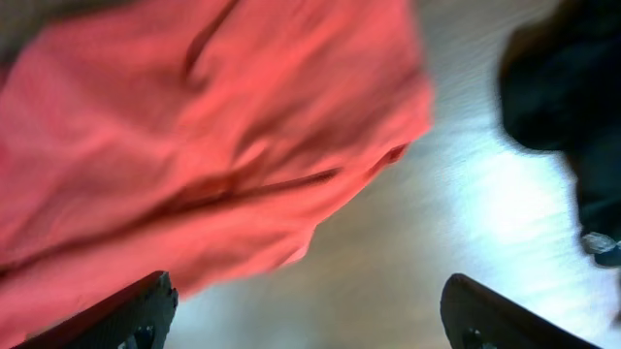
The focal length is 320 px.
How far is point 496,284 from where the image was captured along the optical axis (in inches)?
12.04

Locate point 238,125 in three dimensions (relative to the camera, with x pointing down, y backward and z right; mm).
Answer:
(-35, -227, -50)

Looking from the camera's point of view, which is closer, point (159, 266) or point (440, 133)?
point (440, 133)

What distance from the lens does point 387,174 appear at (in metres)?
0.25

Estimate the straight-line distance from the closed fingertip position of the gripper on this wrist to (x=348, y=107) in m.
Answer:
0.14

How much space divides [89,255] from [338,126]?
0.796 feet

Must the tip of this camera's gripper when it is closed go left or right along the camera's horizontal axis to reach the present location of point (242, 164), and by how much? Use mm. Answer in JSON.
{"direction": "left", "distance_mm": 48}

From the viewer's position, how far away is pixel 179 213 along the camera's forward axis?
0.25 meters

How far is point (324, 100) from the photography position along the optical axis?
0.702 ft

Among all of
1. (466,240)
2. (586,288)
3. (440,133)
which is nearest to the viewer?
(440,133)

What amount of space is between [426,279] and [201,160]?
0.24 m

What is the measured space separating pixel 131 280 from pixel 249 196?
0.520 ft

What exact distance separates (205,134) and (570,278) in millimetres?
360

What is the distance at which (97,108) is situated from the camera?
22.0 centimetres

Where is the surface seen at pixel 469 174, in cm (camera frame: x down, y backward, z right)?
(0.0, -25.0, 12.9)

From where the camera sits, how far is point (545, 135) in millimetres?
217

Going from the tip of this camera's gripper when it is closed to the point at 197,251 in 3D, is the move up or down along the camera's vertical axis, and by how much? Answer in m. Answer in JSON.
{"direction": "down", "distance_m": 0.033}

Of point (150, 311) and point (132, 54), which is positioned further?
point (132, 54)

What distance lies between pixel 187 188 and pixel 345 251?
0.15 meters

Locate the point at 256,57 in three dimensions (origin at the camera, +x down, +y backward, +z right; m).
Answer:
(-0.076, -0.207, -0.034)

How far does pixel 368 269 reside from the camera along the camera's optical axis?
0.984 ft

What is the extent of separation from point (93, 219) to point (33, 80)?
11.2cm

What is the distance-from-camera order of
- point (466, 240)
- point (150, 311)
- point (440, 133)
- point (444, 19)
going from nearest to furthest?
point (150, 311) < point (444, 19) < point (440, 133) < point (466, 240)

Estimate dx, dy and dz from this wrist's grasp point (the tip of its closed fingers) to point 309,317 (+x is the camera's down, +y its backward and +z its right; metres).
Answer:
(0.119, -0.239, 0.002)

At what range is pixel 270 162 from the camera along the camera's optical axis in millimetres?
226

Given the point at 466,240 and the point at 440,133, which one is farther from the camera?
the point at 466,240

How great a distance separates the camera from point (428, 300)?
1.043 ft
